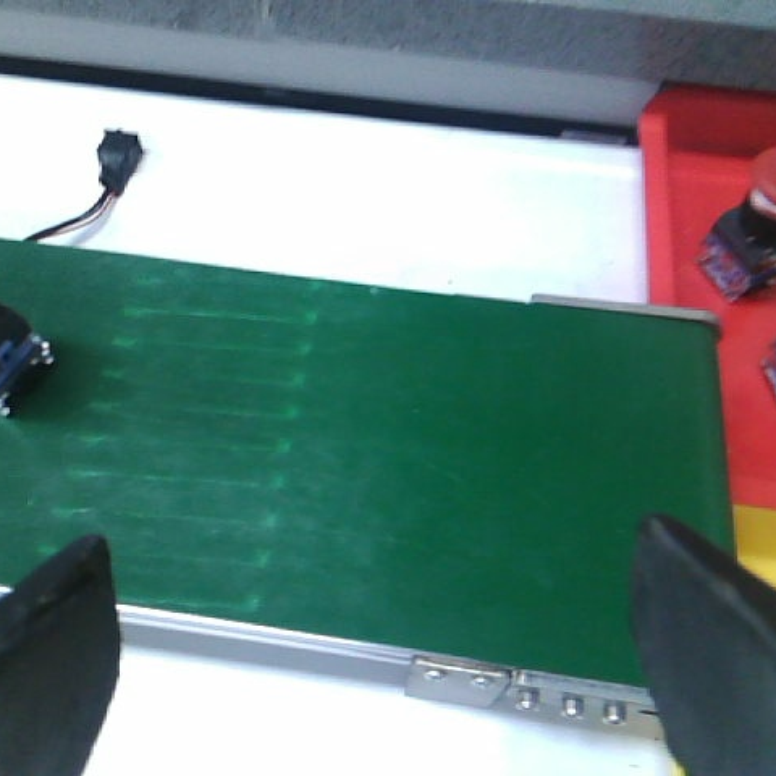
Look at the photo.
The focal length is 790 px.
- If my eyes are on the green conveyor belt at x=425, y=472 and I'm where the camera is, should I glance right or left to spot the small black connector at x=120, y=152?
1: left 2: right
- 1: left
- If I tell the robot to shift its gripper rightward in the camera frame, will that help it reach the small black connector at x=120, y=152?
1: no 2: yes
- 1: no
